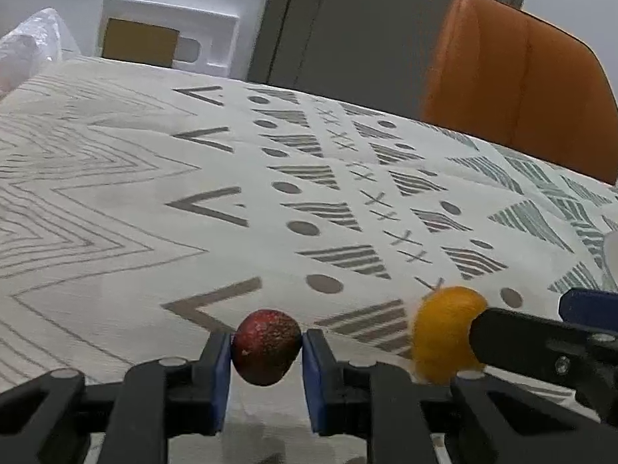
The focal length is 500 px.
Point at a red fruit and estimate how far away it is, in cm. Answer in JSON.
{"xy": [268, 339], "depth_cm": 13.8}
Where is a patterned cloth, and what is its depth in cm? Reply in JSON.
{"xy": [116, 215], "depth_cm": 24.3}
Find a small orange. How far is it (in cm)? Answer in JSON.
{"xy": [441, 351], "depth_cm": 19.3}
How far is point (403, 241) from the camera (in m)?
0.285
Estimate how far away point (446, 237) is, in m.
0.298
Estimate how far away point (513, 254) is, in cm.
30.9
